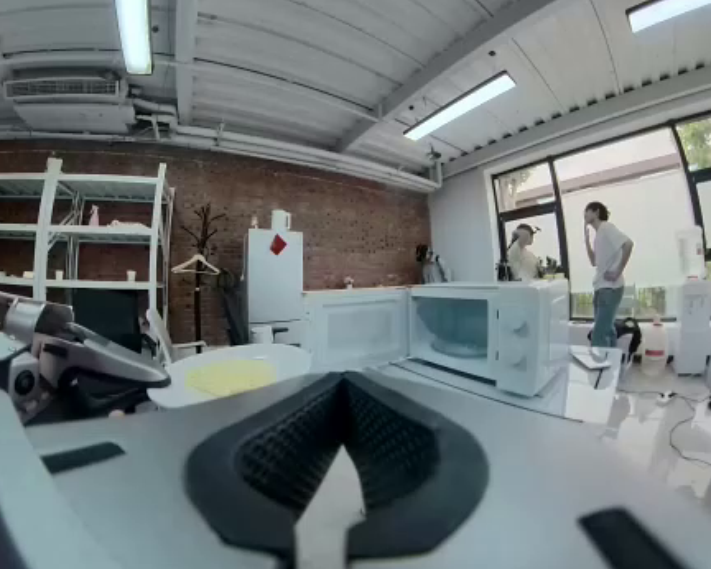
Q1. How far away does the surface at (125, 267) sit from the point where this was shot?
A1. About 5.3 ft from the camera.

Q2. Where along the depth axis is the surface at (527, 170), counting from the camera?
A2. I'd say 8.0 ft.

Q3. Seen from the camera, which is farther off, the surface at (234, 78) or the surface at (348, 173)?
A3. The surface at (348, 173) is farther.

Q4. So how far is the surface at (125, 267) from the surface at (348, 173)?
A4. My estimate is 8.1 ft.

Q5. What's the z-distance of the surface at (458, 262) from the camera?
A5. Roughly 10.4 ft from the viewpoint.

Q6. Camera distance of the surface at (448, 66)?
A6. Looks like 4.1 ft.

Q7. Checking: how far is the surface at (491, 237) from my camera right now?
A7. Roughly 9.1 ft from the viewpoint.

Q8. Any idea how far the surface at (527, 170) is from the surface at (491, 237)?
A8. Around 3.1 ft, point to point.

